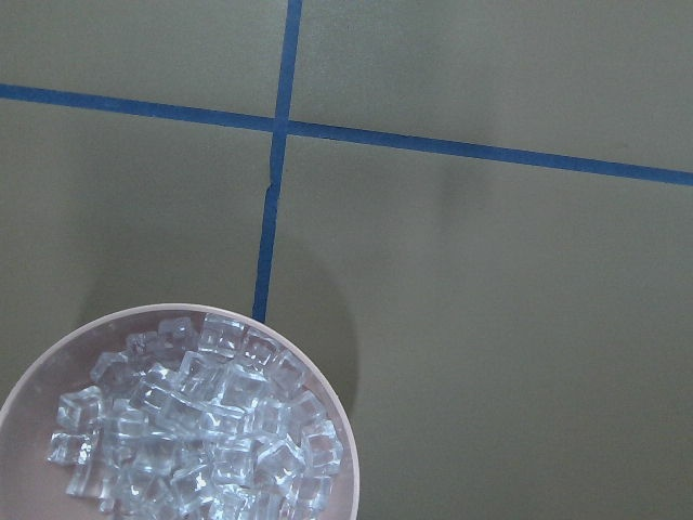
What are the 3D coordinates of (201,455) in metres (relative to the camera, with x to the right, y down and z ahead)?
(-0.090, 0.122, 0.310)

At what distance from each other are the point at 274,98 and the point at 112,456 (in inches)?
10.44

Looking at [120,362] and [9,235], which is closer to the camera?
[120,362]

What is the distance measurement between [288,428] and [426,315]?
0.131 metres

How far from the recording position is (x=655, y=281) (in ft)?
1.276

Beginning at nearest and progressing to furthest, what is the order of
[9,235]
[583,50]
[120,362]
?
[120,362], [9,235], [583,50]

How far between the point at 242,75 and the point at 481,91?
17.7 cm

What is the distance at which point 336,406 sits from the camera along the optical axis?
0.903ft

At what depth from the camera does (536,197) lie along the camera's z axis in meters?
0.381

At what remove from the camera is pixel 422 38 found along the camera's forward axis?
0.371m

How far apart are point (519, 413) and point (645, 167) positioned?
0.700ft

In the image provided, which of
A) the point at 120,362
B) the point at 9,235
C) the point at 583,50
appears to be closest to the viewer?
the point at 120,362

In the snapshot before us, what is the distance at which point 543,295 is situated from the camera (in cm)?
38.3

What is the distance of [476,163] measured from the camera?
1.236 ft

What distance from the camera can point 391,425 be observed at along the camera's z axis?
377mm

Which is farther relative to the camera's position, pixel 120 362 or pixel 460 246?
pixel 460 246

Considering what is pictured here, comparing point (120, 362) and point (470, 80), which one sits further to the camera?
point (470, 80)

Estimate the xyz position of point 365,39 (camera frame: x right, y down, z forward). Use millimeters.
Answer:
(13, -161, 369)

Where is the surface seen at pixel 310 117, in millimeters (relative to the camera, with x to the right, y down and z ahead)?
(-28, -103, 367)

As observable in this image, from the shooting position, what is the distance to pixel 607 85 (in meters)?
0.382

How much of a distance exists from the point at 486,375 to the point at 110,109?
33.8 cm

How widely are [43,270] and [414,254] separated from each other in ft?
0.880

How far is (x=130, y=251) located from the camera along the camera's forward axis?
1.185ft
